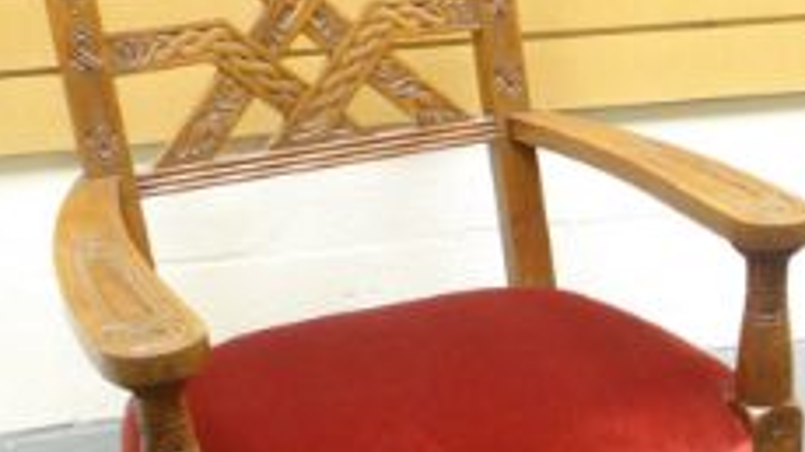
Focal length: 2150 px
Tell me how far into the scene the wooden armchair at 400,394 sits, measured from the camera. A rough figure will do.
Around 204 centimetres.

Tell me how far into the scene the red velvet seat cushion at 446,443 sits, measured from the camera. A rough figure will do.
Around 197 centimetres.

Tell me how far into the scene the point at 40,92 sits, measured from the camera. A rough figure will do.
Around 239 centimetres.

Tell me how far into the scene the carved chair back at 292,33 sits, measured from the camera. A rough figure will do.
Around 220 centimetres.

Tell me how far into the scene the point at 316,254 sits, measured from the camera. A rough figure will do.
Around 258 centimetres.

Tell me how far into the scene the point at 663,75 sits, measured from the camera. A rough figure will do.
Around 256 centimetres.

